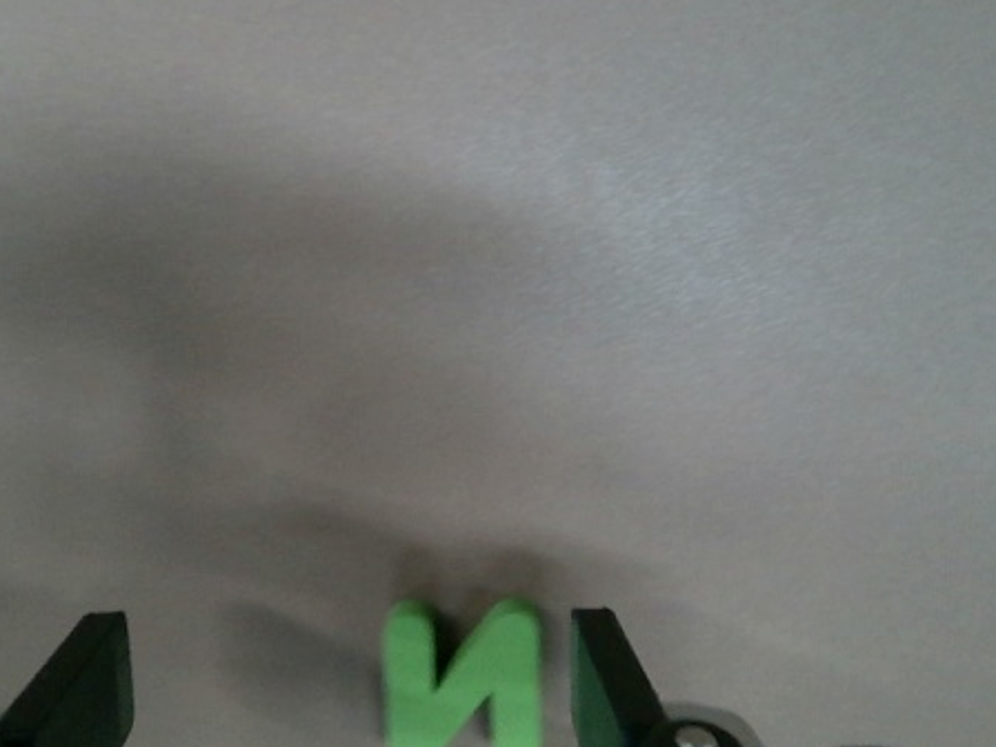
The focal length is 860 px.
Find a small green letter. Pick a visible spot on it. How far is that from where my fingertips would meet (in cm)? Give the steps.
Where the fingertips would meet: at (350, 632), depth ≈ 16.4 cm
Small green letter: at (430, 705), depth ≈ 16.4 cm
Ahead = object depth − fingertip depth = 16.4 − 16.4 = 0.0 cm
Right of the fingertips ≈ 1.5 cm
Down from the fingertips ≈ 1.4 cm
Straight-line distance = √(ahead² + right² + down²) = √(0.0² + 1.5² + 1.4²) = 2.1 cm
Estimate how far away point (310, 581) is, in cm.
16.9
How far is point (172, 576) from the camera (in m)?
0.170
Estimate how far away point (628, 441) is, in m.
0.165
